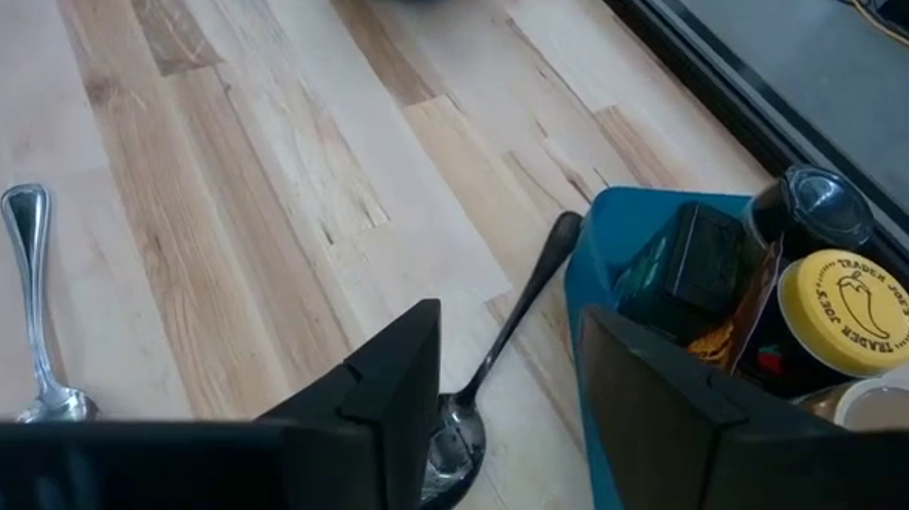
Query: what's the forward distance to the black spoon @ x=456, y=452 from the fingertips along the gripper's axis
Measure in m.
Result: Approx. 0.082 m.
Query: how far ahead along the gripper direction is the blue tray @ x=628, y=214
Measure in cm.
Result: Approx. 15.9 cm.
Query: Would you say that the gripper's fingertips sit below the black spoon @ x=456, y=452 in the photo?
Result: No.
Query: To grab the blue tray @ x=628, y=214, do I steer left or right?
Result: Right.
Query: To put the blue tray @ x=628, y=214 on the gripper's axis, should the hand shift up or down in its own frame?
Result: Down.
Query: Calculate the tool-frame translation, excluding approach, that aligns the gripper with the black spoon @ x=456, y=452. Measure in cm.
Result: Left by 1.5 cm, down by 11.4 cm.
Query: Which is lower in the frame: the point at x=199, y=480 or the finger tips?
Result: The point at x=199, y=480.
